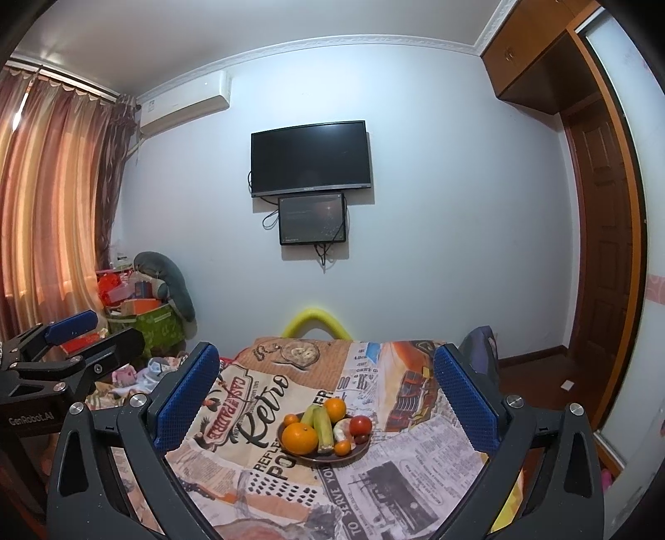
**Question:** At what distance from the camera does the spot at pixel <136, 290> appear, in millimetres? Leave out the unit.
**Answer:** 1381

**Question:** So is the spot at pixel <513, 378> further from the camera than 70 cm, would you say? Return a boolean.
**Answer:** true

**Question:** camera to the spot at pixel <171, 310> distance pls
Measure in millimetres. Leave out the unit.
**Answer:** 1599

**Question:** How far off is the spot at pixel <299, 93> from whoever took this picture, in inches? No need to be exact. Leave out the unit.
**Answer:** 56

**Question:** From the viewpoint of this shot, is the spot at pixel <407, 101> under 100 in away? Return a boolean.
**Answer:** true

